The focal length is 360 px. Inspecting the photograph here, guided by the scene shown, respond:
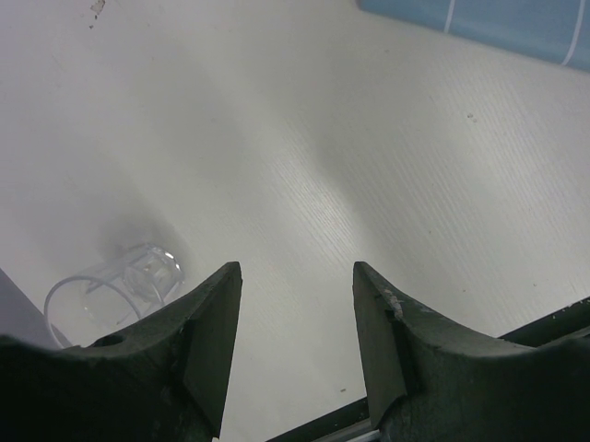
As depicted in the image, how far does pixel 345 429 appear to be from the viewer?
38.8 centimetres

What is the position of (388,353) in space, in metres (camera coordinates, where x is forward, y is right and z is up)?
(0.088, 0.022, -0.033)

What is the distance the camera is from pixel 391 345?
85 mm

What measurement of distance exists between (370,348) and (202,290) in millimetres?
55

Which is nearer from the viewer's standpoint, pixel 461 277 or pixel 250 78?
pixel 250 78

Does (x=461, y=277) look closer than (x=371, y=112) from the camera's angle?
No

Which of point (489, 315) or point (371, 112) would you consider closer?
point (371, 112)

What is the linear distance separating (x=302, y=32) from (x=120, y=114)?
0.172 metres

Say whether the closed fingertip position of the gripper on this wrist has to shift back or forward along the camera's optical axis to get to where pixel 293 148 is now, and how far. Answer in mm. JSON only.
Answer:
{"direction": "forward", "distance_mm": 153}

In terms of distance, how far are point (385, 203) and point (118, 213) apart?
249 mm

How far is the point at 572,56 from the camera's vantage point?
254 mm

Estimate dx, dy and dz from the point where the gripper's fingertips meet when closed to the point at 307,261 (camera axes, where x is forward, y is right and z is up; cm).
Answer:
(18.2, 0.9, -1.9)

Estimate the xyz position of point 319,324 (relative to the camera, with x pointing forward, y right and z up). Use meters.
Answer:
(0.349, 0.018, -0.101)

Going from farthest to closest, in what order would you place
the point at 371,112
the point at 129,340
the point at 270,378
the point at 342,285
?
the point at 270,378 → the point at 342,285 → the point at 371,112 → the point at 129,340

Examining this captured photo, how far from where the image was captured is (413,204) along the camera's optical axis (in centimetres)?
30.3

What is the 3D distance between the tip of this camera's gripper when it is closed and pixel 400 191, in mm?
180

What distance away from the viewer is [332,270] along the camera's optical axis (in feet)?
1.083

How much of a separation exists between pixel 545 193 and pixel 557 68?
0.094m

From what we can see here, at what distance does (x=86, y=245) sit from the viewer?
356mm

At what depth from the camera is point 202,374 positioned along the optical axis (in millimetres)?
88

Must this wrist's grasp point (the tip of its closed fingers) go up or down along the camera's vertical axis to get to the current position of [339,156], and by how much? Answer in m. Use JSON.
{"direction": "up", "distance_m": 0.072}

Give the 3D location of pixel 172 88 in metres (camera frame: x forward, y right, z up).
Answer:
(0.300, -0.107, 0.110)

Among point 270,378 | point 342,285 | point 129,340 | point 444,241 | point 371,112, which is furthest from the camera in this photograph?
point 270,378

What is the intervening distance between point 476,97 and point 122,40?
0.942 ft

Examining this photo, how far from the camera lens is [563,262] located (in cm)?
30.1

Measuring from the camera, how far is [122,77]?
303 millimetres

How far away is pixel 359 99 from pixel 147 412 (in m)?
0.267
